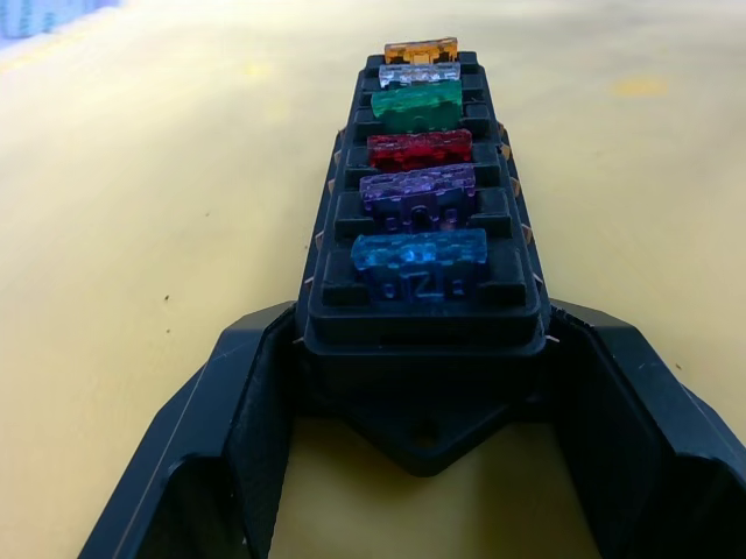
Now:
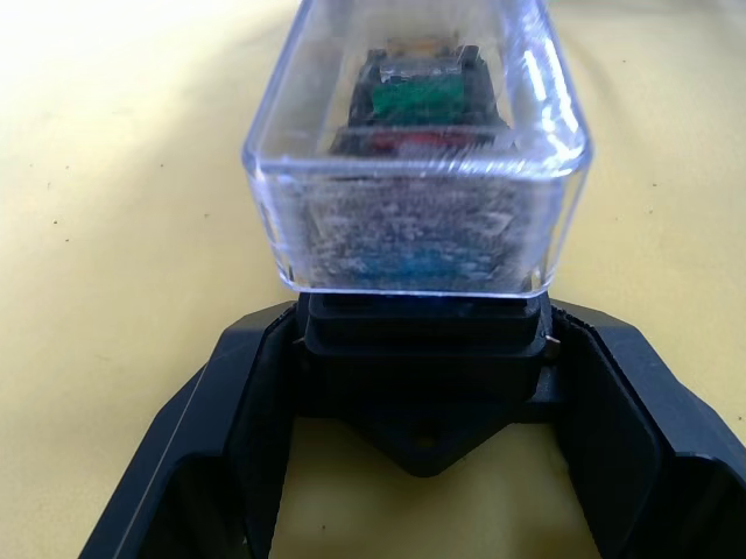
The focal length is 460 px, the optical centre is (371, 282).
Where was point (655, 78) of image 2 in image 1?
out of view
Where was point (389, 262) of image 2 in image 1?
moved
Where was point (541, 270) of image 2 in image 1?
moved
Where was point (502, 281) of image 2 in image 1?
moved
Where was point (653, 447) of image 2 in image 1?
on the gripper
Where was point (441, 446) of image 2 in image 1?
on the gripper
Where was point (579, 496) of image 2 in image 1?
on the gripper
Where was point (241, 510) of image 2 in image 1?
on the gripper
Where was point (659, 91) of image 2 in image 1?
out of view
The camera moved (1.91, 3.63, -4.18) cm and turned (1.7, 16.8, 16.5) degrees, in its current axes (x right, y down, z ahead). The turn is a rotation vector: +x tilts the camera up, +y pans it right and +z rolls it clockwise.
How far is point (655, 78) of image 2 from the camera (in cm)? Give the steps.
Match in image 1: out of view, so can't triangulate
Estimated depth ≈ 16.7 cm
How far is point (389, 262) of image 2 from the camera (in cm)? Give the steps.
Match in image 1: it moved, so can't triangulate
Estimated depth ≈ 6.8 cm
